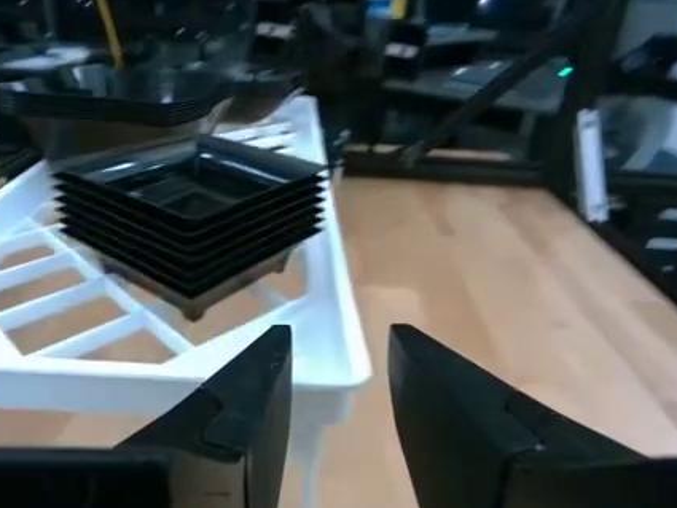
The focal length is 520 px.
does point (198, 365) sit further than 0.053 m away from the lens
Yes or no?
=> Yes
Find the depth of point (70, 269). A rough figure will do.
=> 0.19 m
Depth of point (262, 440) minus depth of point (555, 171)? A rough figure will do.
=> -0.68 m
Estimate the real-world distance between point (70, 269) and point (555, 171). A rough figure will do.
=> 0.71 m
